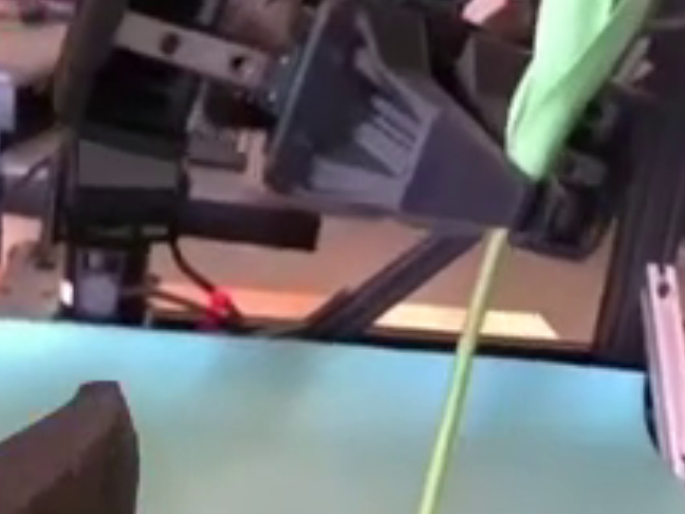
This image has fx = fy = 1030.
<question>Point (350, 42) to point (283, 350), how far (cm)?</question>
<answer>45.9</answer>
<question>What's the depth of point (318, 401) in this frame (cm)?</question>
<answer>64.9</answer>
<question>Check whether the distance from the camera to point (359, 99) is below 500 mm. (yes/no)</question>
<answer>Yes</answer>
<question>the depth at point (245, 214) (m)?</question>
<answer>0.951</answer>
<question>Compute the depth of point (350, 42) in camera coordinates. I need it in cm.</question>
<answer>27.3</answer>
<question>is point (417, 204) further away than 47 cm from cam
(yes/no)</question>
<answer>No</answer>
